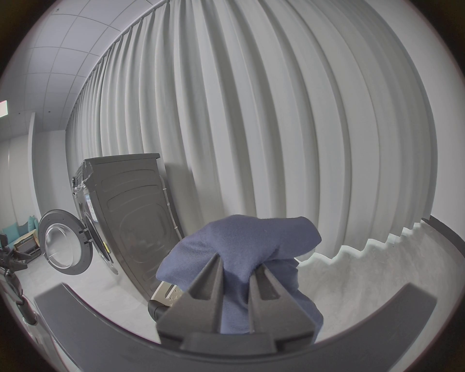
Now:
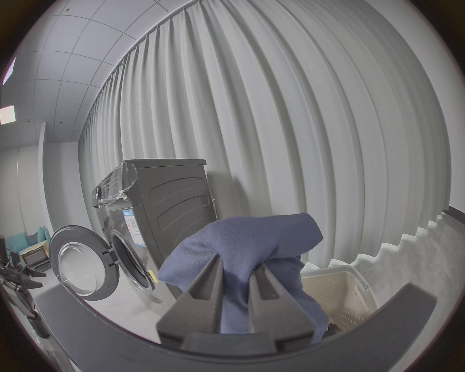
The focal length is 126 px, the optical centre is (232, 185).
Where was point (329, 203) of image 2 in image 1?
[273, 199]
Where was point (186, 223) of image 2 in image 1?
[133, 207]
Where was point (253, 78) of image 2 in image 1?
[209, 74]
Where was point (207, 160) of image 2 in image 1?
[164, 153]
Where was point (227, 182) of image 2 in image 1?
[183, 173]
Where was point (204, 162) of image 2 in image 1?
[157, 155]
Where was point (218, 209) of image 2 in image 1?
[173, 198]
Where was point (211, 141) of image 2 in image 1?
[169, 135]
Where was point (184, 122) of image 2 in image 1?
[150, 117]
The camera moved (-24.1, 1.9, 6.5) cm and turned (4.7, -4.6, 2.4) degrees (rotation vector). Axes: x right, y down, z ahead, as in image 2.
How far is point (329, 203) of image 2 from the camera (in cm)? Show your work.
Match in image 1: (273, 199)
Lens distortion: too large to triangulate
Depth ~ 57.4 cm
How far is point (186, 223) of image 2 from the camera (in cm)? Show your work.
Match in image 1: (133, 207)
Lens distortion: too large to triangulate
Depth ~ 44.1 cm
